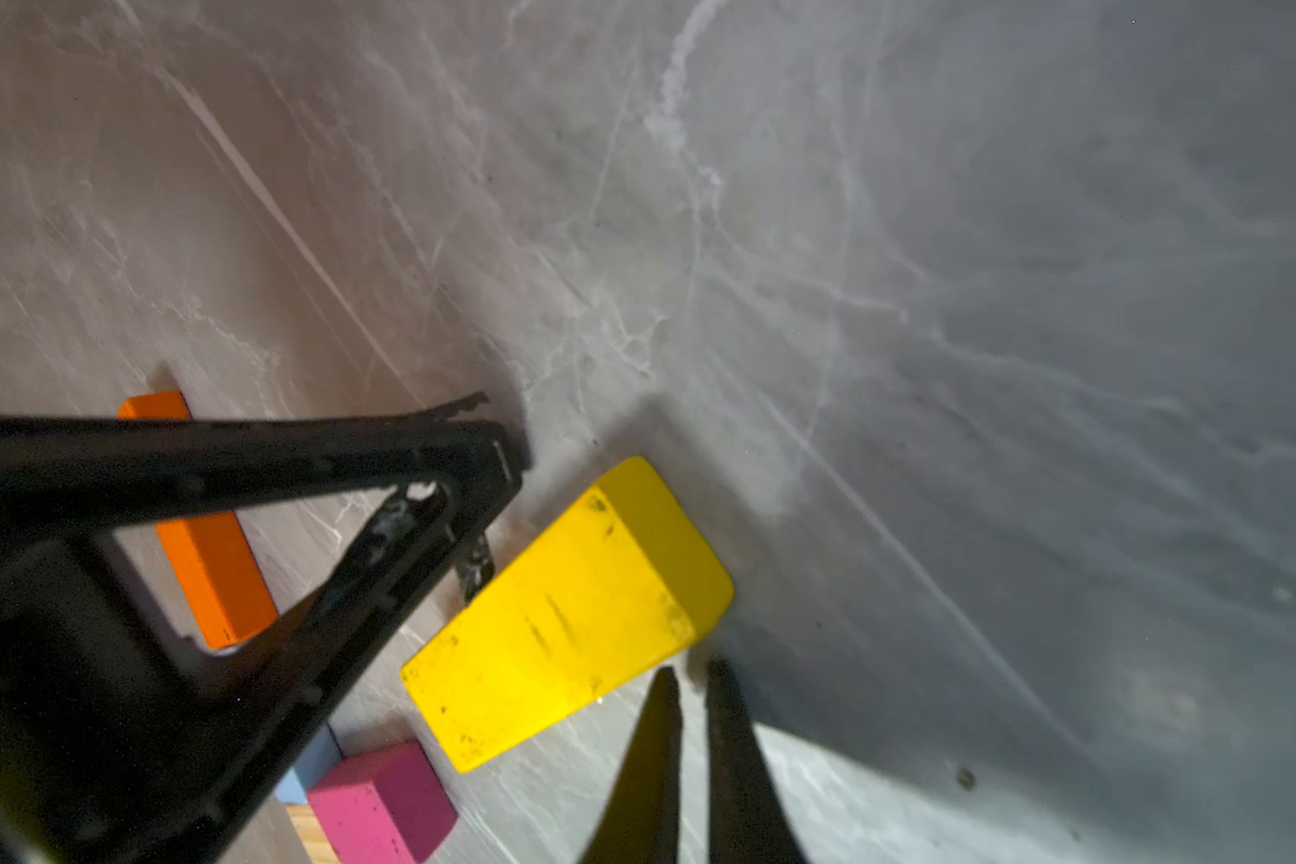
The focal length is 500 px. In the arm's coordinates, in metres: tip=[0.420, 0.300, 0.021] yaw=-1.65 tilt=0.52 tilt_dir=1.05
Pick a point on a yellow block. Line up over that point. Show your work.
Yellow block: pixel (618, 591)
Where the gripper would land: (698, 693)
Gap right in the picture ≈ -0.009 m
Gap up in the picture ≈ 0.024 m
Picture right, in the arm's axes = (cos(yaw), sin(yaw)) = (cos(-1.65), sin(-1.65)) = (-0.079, -0.997)
Picture up, in the arm's axes = (-sin(yaw), cos(yaw)) = (0.997, -0.079)
Move = gap right × picture right + gap up × picture up = -0.009 × (-0.079, -0.997) + 0.024 × (0.997, -0.079) = (0.025, 0.007) m
Target = tip + move = (0.420, 0.300) + (0.025, 0.007) = (0.445, 0.307) m
Length of the move = √(0.025² + 0.007²) = 0.026 m
Lined up before the move (within 0.02 m)? 0.026 ≥ 0.02, so no
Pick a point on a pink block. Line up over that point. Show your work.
Pink block: pixel (381, 806)
Where the gripper would land: (698, 693)
Gap right in the picture ≈ -0.100 m
Gap up in the picture ≈ -0.071 m
Picture right, in the arm's axes = (cos(yaw), sin(yaw)) = (cos(-1.65), sin(-1.65)) = (-0.079, -0.997)
Picture up, in the arm's axes = (-sin(yaw), cos(yaw)) = (0.997, -0.079)
Move = gap right × picture right + gap up × picture up = -0.100 × (-0.079, -0.997) + (-0.071) × (0.997, -0.079) = (-0.063, 0.105) m
Target = tip + move = (0.420, 0.300) + (-0.063, 0.105) = (0.357, 0.405) m
Length of the move = √((-0.063)² + 0.105²) = 0.122 m
Lined up before the move (within 0.02 m)? 0.122 ≥ 0.02, so no
